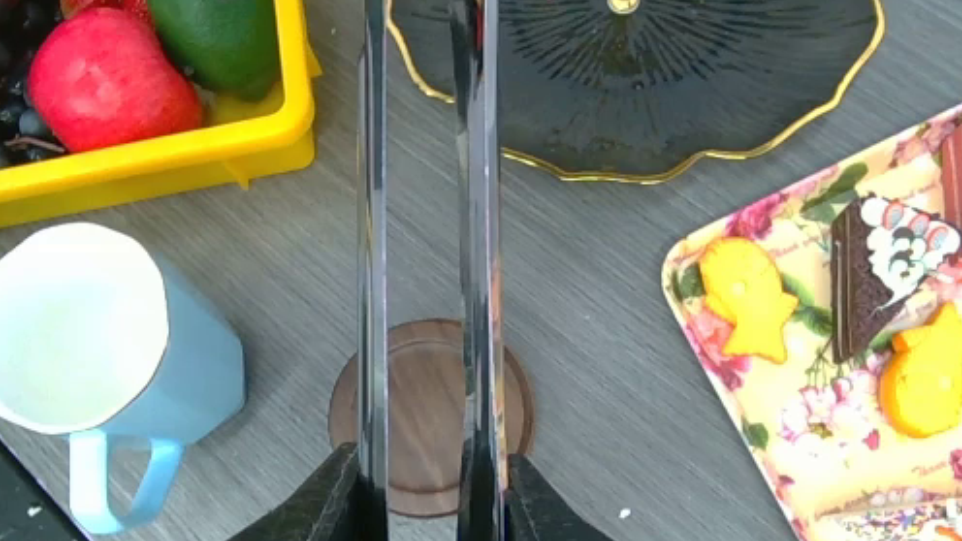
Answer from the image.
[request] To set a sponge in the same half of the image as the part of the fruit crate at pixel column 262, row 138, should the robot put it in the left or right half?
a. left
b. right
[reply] a.
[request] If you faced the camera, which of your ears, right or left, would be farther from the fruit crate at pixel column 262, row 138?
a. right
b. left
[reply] b.
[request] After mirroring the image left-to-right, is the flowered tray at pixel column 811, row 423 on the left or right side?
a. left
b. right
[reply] a.
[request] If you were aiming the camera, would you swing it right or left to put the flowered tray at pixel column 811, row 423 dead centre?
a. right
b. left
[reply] a.
